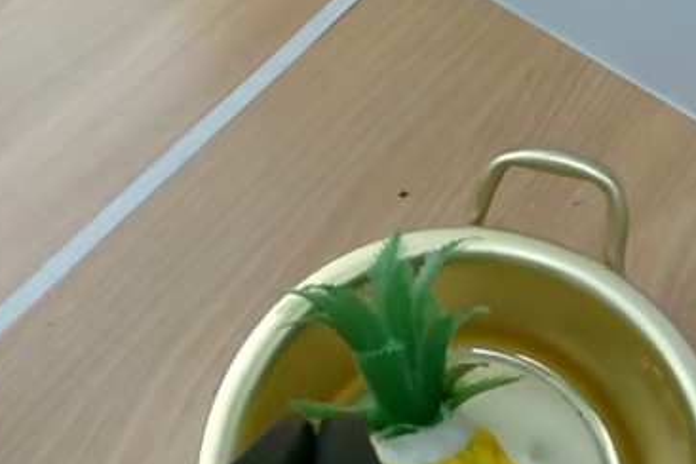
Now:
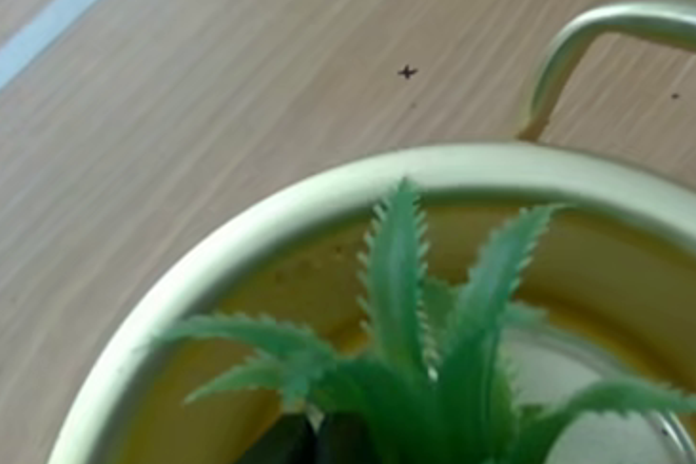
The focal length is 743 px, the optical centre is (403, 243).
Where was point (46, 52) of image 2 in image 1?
[160, 188]
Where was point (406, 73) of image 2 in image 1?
[402, 194]
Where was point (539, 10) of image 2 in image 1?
[488, 152]
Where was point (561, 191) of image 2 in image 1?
[492, 252]
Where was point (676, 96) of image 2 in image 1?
[576, 203]
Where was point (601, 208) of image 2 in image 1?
[517, 259]
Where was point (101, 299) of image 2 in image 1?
[204, 348]
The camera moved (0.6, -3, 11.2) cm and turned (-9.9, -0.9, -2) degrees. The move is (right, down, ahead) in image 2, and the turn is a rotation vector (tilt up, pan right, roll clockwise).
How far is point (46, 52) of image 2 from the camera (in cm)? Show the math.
In image 1: (160, 188)
Lens distortion: small
Corrected for the turn = (160, 188) rotated by (9.9, 0.9, 2) degrees = (170, 48)
Shift in x = 170 - 46 = 124 px
Pixels from centre = 170 - 403 = -233 px
Depth = (focal length × move right - pixels from centre × move ahead) / shift = (743 × 0.6 - (-233) × 11.2) / 124 = (445.8 - (-2609.6)) / 124 = 3055.4 / 124 = 24.6 cm
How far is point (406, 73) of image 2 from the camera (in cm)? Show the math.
In image 1: (402, 194)
Lens distortion: small
Corrected for the turn = (402, 194) rotated by (9.9, 0.9, 2) degrees = (418, 62)
Shift in x = 418 - 406 = 12 px
Pixels from centre = 418 - 403 = 15 px
Depth = (focal length × move right - pixels from centre × move ahead) / shift = (743 × 0.6 - 15 × 11.2) / 12 = (445.8 - 168) / 12 = 277.8 / 12 = 23.2 cm
